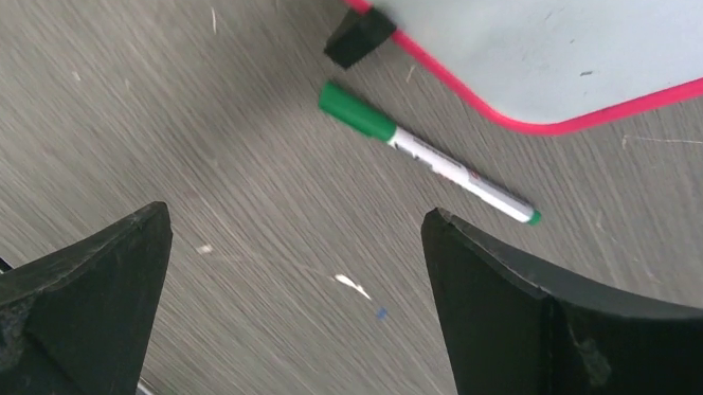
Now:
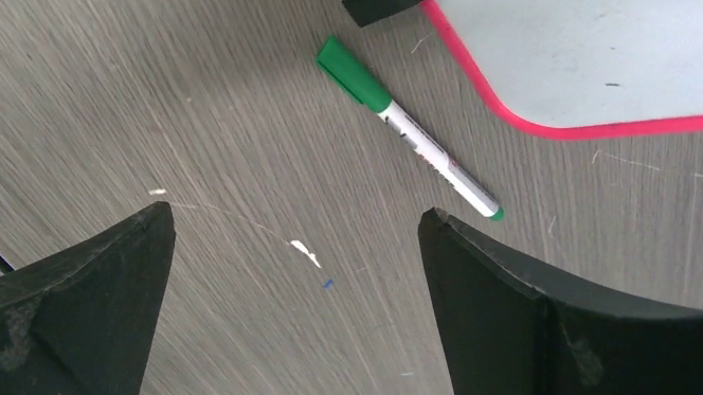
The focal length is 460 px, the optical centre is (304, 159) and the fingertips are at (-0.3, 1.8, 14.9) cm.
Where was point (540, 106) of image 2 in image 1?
[529, 106]
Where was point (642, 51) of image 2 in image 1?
[599, 38]
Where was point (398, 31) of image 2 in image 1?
[389, 64]
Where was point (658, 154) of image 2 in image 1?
[695, 127]
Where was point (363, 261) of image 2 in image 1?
[411, 285]
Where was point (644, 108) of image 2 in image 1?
[624, 88]
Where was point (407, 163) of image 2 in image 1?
[430, 183]
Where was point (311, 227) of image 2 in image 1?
[352, 260]
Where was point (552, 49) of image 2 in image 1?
[519, 53]
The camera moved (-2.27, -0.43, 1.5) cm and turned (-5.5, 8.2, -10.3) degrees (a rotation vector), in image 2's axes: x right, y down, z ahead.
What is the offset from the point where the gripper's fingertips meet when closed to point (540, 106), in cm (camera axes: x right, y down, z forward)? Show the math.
In image 1: (529, 106)
Lens distortion: small
Corrected for the turn = (529, 106) rotated by (5.5, -8.2, 10.3) degrees = (464, 99)
Disparity in x = 464 - 540 = -76 px
Pixels from centre = 464 - 304 = 160 px
Depth = (focal length * move right - pixels from centre * move ahead) / disparity = (460 * (-2.27) - 160 * 1.5) / (-76) = (-1044.2 - 240) / (-76) = -1284.2 / (-76) = 16.9 cm
Right of the camera = (x - centre x) * depth / focal length = (540 - 304) * 16.9 / 460 = 8.7 cm
Down from the camera = (y - centre y) * depth / focal length = (106 - 159) * 16.9 / 460 = -1.9 cm
From the fingertips = (right, down, depth) - fingertips = (8.7, -1.9, 16.9) - (-0.3, 1.8, 14.9) = (9.0, -3.7, 2.0) cm
Would the fingertips close on that exact spot? no
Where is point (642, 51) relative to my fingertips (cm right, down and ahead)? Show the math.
In image 1: (599, 38)
Lens distortion: small
Corrected for the turn = (599, 38) rotated by (5.5, -8.2, 10.3) degrees = (538, 48)
Disparity in x = 538 - 642 = -104 px
Pixels from centre = 538 - 304 = 234 px
Depth = (focal length * move right - pixels from centre * move ahead) / disparity = (460 * (-2.27) - 234 * 1.5) / (-104) = (-1044.2 - 351) / (-104) = -1395.2 / (-104) = 13.4 cm
Right of the camera ≈ 10.0 cm
Down from the camera ≈ -3.2 cm
From the fingertips = (right, down, depth) - fingertips = (10.0, -3.2, 13.4) - (-0.3, 1.8, 14.9) = (10.3, -5.0, -1.5) cm
Would the fingertips close on that exact spot? no
